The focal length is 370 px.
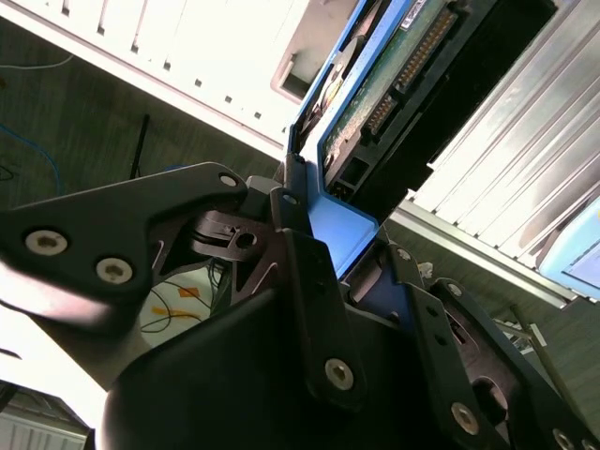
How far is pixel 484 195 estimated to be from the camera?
508mm

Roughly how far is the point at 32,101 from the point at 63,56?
0.226 metres

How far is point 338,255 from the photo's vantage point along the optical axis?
14.2 cm

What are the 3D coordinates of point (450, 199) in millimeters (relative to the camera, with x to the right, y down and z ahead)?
(210, -33, 513)

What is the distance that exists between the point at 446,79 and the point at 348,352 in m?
0.085

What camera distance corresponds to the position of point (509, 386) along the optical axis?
100 mm

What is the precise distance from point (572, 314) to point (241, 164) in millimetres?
1663

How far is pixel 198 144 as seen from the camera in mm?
1366

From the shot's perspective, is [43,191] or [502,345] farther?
[43,191]

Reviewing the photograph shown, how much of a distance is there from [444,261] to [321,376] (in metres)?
1.651

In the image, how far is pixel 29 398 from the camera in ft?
2.902

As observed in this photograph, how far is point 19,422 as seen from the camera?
875 millimetres

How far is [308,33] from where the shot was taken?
1.330 feet

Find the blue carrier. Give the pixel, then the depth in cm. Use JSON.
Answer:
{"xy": [342, 225], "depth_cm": 13.6}

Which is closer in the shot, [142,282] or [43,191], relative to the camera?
[142,282]

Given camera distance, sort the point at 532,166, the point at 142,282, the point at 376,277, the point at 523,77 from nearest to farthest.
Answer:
the point at 142,282
the point at 376,277
the point at 523,77
the point at 532,166

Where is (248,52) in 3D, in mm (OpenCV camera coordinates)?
(-58, -197, 427)

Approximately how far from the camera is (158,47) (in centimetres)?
42.8
